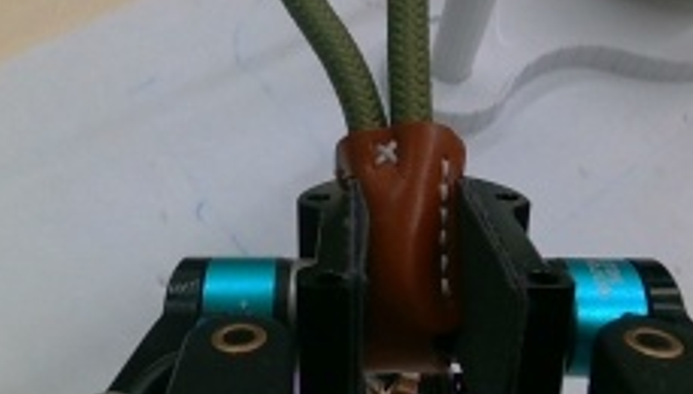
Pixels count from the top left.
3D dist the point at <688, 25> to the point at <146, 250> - 277 millimeters.
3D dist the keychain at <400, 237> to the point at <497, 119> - 215 millimeters.
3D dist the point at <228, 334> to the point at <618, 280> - 49 millimeters.
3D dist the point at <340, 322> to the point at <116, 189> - 219 millimeters.
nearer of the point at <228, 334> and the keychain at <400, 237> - The point at <228, 334>.
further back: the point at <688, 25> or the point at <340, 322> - The point at <688, 25>.
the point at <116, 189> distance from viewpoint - 273 millimeters.
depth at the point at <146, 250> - 262 millimeters.
